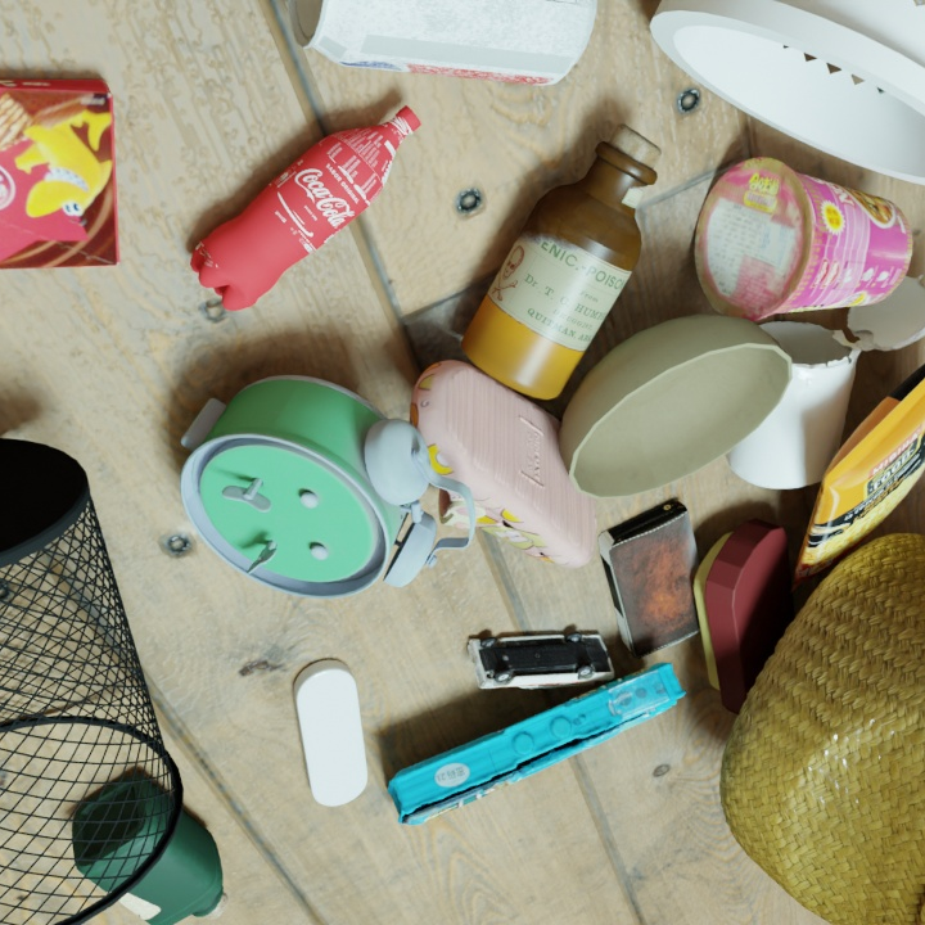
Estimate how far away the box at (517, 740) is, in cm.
88.8
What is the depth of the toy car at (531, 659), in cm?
87.6
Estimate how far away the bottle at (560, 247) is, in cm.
68.3
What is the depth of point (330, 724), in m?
0.840
